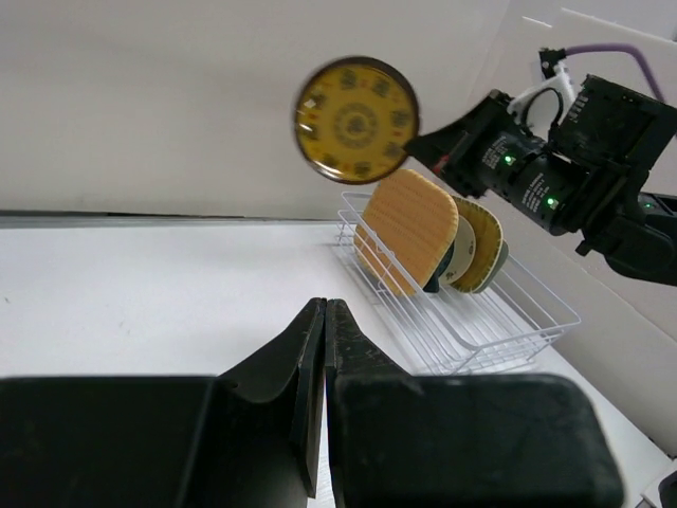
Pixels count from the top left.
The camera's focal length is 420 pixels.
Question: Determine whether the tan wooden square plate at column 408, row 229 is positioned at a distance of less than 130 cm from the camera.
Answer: yes

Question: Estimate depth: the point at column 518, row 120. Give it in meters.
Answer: Roughly 0.393 m from the viewpoint.

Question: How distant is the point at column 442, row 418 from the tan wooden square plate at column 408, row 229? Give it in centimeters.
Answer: It comes to 68.9 cm.

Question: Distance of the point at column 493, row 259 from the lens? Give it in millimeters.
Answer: Looks like 751 mm.

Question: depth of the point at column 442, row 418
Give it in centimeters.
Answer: The camera is 3.2 cm from the point at column 442, row 418.

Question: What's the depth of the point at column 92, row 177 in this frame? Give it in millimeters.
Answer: It's roughly 659 mm from the lens.

